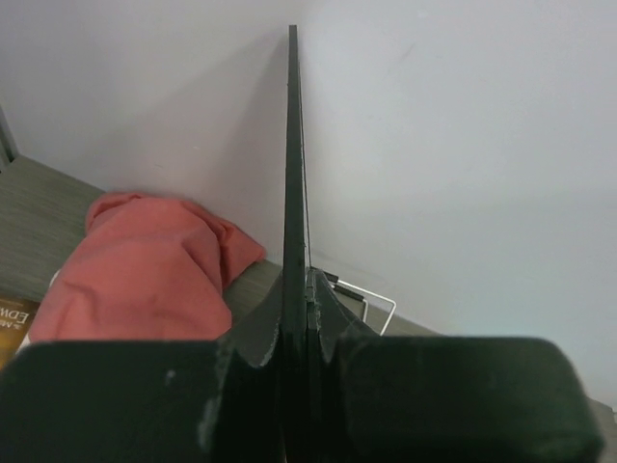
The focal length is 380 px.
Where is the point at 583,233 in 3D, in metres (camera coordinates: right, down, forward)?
(0.285, 0.000, 0.389)

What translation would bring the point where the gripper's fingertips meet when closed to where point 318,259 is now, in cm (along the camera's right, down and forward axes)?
(1.7, 2.0, 40.6)

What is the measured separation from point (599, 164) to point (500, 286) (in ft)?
0.72

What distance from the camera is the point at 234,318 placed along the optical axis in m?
0.52

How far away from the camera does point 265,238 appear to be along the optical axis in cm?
54.5

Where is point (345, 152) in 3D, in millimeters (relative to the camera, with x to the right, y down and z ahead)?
(36, -81, 381)

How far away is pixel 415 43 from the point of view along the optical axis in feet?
0.92

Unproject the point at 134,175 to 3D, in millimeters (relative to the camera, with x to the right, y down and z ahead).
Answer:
(-232, -77, 499)

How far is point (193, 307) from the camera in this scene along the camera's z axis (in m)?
0.42

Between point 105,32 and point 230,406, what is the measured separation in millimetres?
397

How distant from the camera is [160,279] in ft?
1.38

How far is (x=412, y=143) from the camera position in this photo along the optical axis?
1.158ft

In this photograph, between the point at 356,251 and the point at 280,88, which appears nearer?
the point at 280,88

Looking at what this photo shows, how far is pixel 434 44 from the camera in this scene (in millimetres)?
278

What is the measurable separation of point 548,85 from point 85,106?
1.484ft

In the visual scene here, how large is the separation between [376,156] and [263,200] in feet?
0.54

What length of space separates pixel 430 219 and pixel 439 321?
260mm

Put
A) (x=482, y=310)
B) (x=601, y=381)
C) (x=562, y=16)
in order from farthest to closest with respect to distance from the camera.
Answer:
(x=601, y=381) → (x=482, y=310) → (x=562, y=16)

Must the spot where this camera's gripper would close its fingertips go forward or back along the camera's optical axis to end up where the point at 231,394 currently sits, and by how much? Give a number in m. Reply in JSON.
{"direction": "back", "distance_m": 0.110}

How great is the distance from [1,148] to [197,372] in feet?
2.00

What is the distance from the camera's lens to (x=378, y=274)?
548 mm

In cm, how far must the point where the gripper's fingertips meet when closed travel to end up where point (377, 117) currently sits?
23.5

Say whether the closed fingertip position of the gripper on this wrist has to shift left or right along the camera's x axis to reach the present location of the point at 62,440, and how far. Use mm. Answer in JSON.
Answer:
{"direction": "left", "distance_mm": 16}

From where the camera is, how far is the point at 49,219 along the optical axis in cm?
49.3

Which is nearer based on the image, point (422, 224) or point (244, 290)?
point (422, 224)

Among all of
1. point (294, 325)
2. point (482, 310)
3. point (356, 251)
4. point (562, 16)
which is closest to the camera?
point (294, 325)

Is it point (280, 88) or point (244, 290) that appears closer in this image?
point (280, 88)
